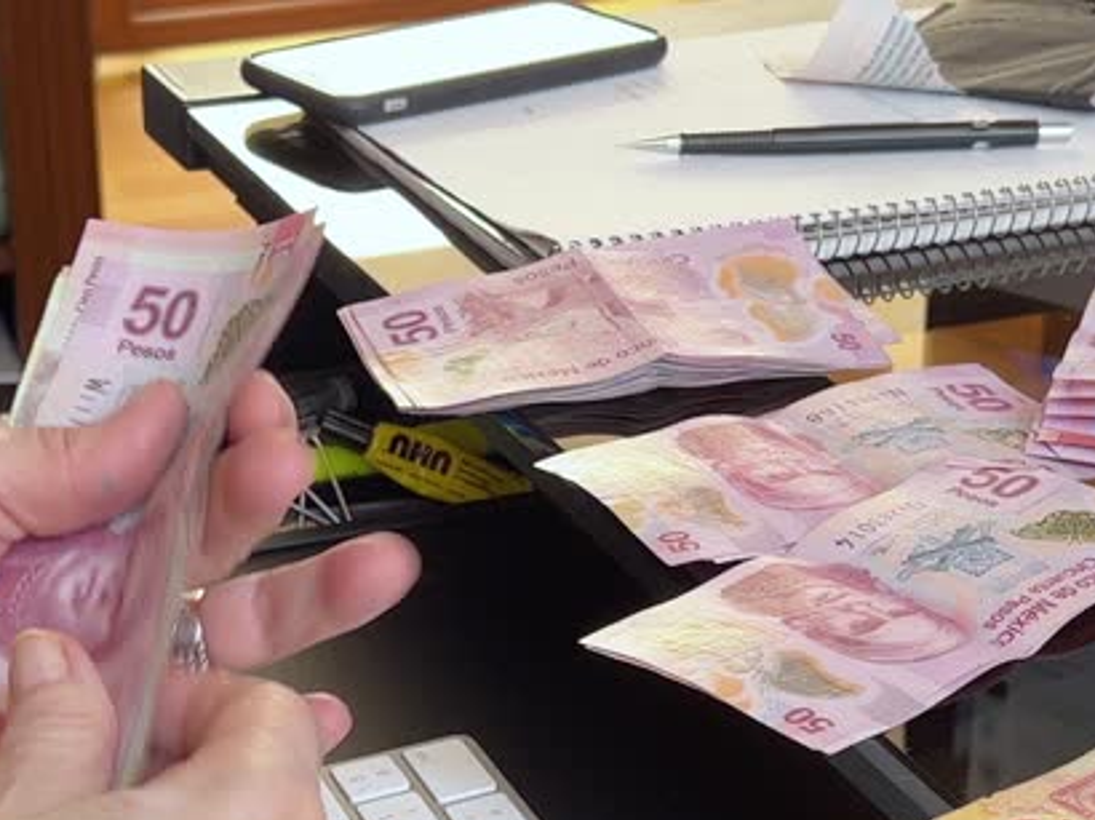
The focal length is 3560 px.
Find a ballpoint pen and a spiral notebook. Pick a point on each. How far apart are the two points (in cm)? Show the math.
Ballpoint pen: at (861, 137), depth ≈ 94.6 cm
Spiral notebook: at (845, 193), depth ≈ 91.8 cm
Offset across the image ≈ 1.9 cm
Depth offset = 94.6 − 91.8 = 2.8 cm
Total distance = √(offset across the image² + depth offset²) = √(1.9² + 2.8²) = 3.4 cm
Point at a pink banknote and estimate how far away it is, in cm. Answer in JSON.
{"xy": [901, 599], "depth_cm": 75.2}
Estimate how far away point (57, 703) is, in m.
0.67
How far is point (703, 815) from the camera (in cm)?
78.4
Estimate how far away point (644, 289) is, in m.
0.86
